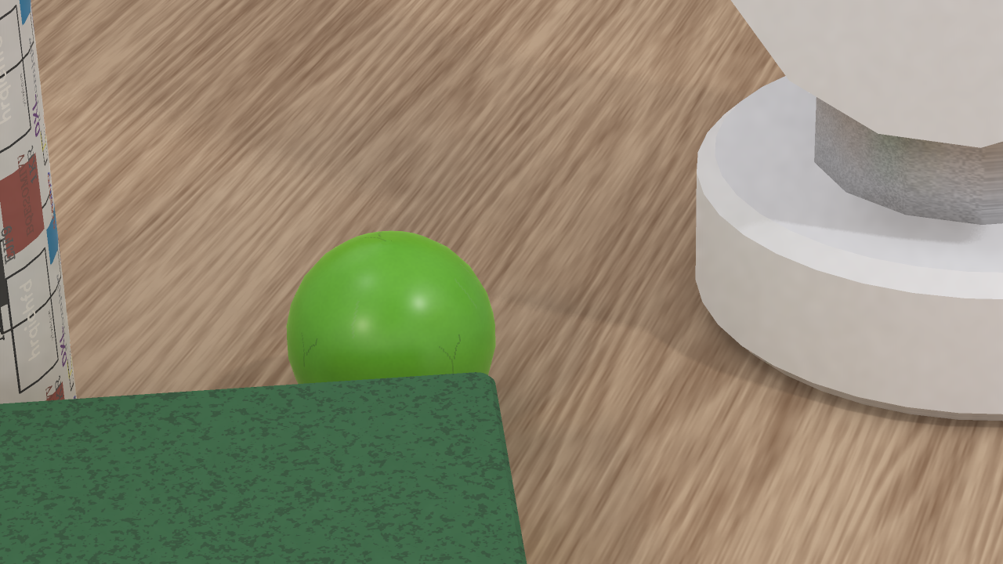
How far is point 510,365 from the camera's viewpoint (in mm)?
588

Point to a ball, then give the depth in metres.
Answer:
(389, 312), 0.535 metres

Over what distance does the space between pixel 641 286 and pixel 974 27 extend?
0.393ft

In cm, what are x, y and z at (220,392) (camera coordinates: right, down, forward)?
(-5.3, 2.1, 51.2)

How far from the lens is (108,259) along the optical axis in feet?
2.09

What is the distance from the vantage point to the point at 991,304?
545mm

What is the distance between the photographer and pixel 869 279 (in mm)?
551

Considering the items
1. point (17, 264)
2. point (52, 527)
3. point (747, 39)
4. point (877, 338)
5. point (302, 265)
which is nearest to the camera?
point (52, 527)

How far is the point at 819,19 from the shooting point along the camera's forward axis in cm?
53.9

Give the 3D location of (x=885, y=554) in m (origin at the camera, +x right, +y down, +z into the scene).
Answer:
(0.074, 0.053, 0.519)

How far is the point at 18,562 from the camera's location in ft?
1.52

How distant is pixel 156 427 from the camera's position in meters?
0.50

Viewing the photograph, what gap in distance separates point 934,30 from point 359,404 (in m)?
0.14

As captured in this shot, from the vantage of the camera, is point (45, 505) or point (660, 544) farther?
point (660, 544)

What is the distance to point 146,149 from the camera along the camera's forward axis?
69.0 centimetres

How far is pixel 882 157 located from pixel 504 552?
152mm

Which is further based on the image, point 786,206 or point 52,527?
point 786,206

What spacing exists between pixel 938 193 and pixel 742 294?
0.155ft
